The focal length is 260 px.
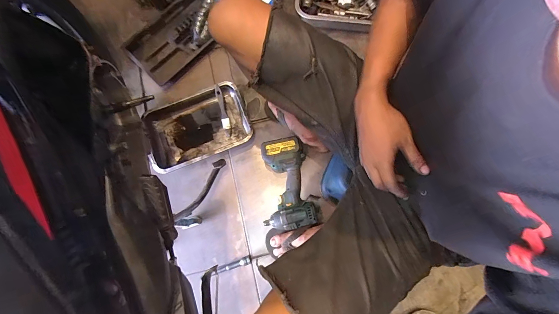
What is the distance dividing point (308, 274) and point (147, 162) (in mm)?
473

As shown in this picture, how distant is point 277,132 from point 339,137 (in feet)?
1.172

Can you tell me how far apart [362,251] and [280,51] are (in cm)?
36.1

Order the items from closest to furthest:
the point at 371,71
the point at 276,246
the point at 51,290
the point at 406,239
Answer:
the point at 51,290 → the point at 371,71 → the point at 406,239 → the point at 276,246

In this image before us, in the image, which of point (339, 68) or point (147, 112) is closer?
point (339, 68)

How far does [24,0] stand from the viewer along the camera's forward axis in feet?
1.813

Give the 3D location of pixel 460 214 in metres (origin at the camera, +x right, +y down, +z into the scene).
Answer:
(0.210, 0.066, 0.302)

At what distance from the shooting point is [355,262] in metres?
0.412

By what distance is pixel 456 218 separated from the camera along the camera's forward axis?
1.012 feet

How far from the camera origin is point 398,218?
44.6 cm

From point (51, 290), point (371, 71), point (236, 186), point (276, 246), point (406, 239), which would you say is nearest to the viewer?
point (51, 290)

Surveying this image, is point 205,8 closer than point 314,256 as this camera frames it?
No

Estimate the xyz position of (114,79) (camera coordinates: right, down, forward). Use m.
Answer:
(-0.378, -0.178, 0.599)

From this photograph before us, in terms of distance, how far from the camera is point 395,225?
0.442 metres

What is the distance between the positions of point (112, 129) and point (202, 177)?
1.012 feet

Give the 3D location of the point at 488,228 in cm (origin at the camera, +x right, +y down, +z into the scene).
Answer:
(20.9, 7.2, 26.1)

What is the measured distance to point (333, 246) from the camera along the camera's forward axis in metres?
0.423

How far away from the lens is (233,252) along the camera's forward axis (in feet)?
2.540

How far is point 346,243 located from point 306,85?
281 millimetres

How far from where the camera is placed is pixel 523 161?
0.200m

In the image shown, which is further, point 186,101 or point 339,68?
point 186,101

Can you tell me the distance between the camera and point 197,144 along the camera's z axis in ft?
2.820

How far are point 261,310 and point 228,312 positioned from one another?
439mm
